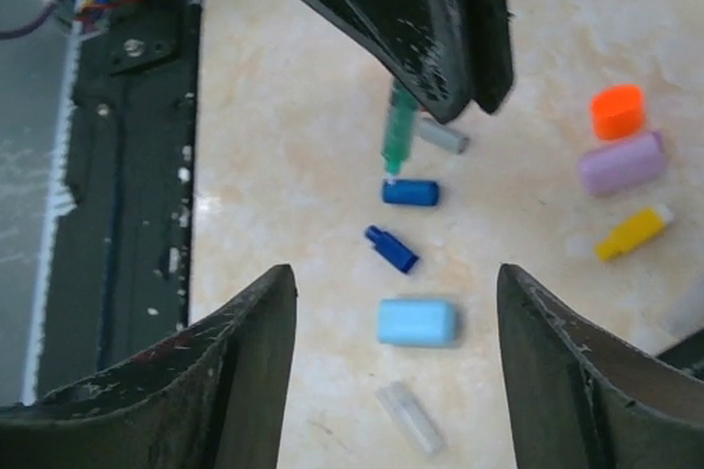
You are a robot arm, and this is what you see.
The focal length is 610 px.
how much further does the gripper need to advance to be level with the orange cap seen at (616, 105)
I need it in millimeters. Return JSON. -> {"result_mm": 149}
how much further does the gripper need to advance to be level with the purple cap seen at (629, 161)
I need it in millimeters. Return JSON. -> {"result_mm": 127}
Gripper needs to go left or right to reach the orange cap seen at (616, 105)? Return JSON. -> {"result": "right"}
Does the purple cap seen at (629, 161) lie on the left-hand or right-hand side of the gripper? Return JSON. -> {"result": "right"}
